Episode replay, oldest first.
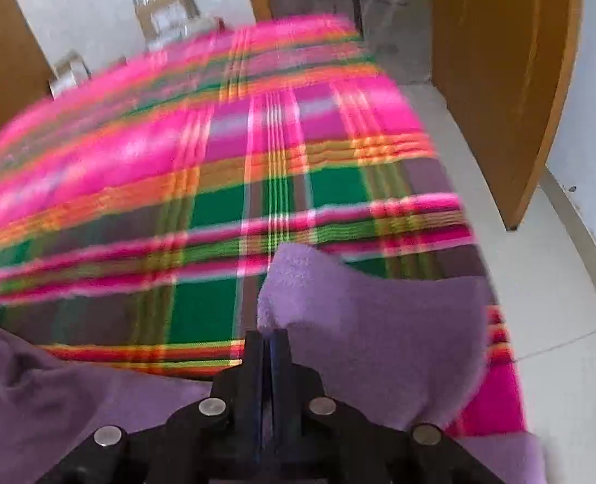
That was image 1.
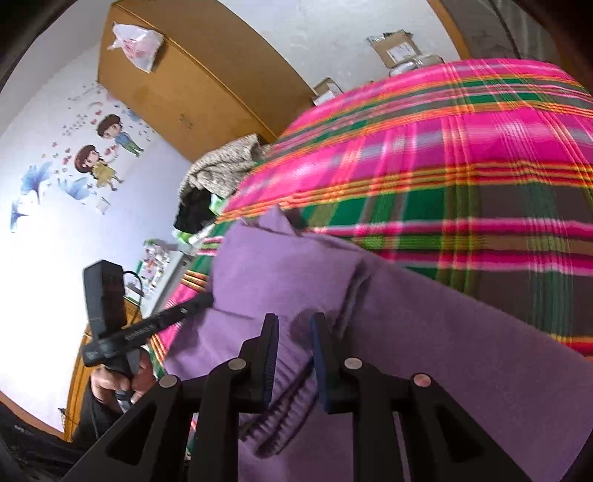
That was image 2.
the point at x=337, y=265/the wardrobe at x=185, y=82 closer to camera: The point at x=337, y=265
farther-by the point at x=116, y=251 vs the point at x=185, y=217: 21.4 cm
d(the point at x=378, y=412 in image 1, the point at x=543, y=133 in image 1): 88.9 cm
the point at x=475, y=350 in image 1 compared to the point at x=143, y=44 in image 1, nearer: The point at x=475, y=350 in image 1
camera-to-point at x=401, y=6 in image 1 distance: 127.7 cm
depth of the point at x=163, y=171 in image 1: 25.3 cm
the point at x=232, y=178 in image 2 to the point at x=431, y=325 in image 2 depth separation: 80.1 cm
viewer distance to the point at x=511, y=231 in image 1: 94.5 cm
